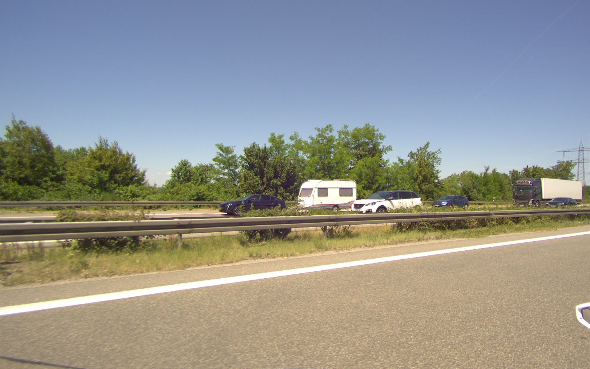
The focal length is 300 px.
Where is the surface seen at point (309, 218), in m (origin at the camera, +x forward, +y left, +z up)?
(8.27, -0.33, -0.83)

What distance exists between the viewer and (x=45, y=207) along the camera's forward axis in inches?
844

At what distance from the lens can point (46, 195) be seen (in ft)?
73.6

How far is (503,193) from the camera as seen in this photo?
58.0 meters

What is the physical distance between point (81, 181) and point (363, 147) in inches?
1359

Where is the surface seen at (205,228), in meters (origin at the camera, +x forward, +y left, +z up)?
(6.81, 2.06, -0.89)

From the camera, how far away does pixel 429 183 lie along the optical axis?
4578 centimetres

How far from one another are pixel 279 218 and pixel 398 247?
3.08 metres

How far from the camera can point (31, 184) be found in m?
22.4

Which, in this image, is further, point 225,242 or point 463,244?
point 463,244

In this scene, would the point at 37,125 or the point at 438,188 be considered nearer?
the point at 37,125

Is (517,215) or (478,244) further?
(517,215)

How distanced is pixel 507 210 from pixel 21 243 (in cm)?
1670

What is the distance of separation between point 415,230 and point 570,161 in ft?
281

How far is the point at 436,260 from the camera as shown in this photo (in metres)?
6.34

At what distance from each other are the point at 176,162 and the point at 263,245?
26955 millimetres

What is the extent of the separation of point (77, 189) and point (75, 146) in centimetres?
4441

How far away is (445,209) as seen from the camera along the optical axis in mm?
11220

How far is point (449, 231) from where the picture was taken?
34.5 feet

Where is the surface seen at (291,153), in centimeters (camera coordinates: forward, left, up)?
(3441, 70, 359)

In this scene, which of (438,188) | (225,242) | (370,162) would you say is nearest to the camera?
(225,242)

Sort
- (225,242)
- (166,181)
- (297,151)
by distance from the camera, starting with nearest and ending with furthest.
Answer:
(225,242)
(166,181)
(297,151)

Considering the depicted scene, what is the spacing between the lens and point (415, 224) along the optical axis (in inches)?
425
